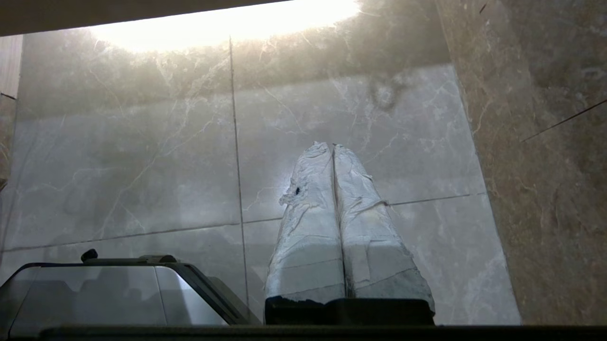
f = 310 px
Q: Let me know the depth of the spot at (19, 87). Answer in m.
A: 0.816 m
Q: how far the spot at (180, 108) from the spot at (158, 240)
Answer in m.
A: 0.335 m
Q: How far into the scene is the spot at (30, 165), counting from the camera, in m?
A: 0.766 m
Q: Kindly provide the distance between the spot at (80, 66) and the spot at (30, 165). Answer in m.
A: 0.290 m
